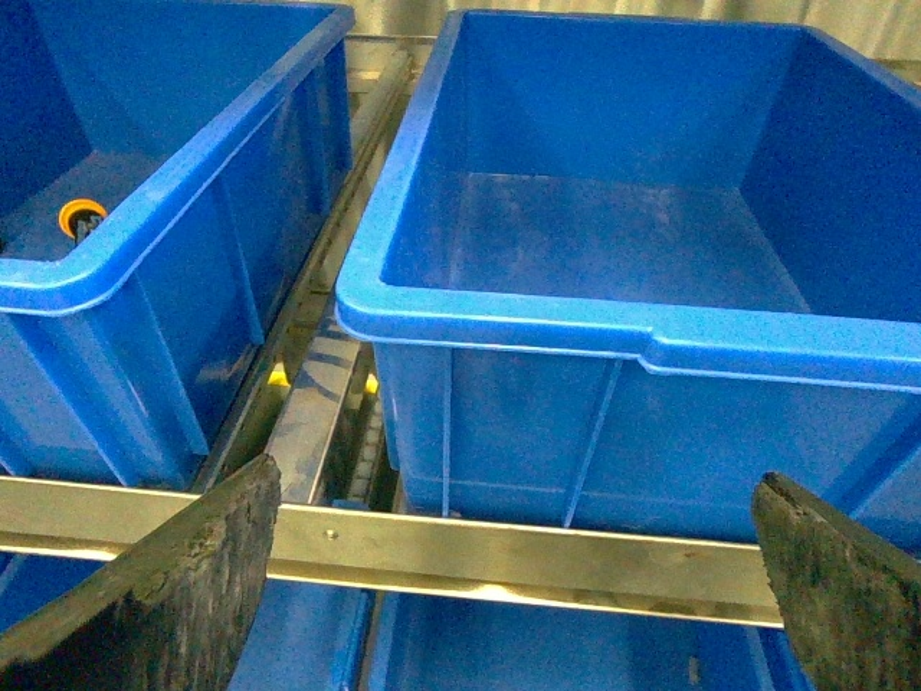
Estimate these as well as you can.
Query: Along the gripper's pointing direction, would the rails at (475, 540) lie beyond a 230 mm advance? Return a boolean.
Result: False
